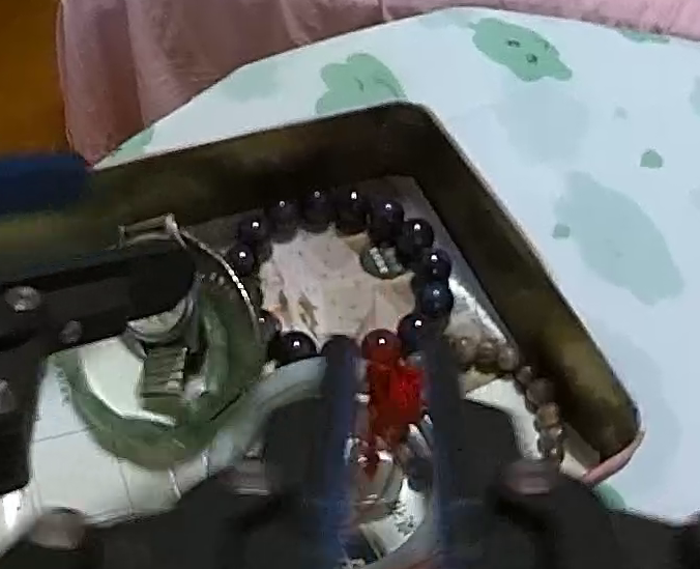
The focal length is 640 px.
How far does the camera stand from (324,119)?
21.8 cm

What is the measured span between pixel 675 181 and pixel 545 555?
25.0 centimetres

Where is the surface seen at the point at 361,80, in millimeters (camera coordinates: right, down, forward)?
(5, -97, 292)

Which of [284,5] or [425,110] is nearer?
[425,110]

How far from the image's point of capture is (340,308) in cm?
22.7

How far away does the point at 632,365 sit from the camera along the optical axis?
219 millimetres

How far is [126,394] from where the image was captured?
0.195 metres

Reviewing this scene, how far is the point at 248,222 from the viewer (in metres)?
0.231

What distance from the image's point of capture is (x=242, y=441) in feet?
0.593

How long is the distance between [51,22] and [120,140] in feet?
2.455

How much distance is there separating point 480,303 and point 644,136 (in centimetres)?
13.6

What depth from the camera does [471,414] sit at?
99 millimetres

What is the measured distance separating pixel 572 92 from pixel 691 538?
10.70 inches

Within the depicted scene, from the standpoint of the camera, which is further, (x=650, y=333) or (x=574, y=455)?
(x=650, y=333)

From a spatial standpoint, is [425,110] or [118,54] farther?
[118,54]

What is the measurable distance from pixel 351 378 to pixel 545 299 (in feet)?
0.342

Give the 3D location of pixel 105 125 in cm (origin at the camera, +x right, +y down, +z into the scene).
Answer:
(-37.2, -22.9, 88.7)

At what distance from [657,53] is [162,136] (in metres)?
0.275

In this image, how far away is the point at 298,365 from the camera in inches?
7.51

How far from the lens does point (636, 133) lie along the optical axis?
11.22 inches

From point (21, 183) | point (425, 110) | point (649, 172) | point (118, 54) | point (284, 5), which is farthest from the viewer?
point (118, 54)

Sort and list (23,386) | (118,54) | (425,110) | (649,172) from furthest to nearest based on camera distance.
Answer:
1. (118,54)
2. (649,172)
3. (425,110)
4. (23,386)

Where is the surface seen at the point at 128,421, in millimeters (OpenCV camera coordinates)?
(-70, 45, 190)
